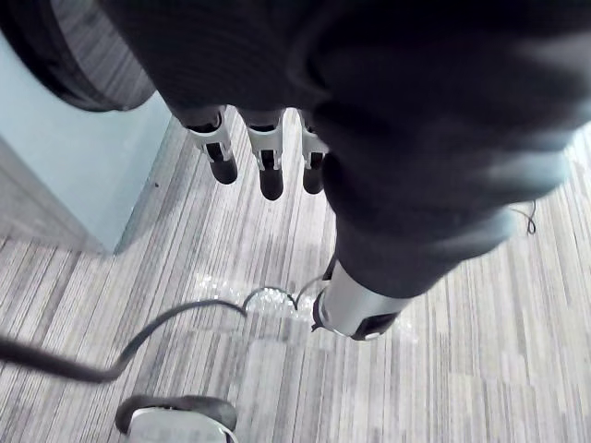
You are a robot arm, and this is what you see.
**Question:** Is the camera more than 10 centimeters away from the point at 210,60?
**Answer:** No

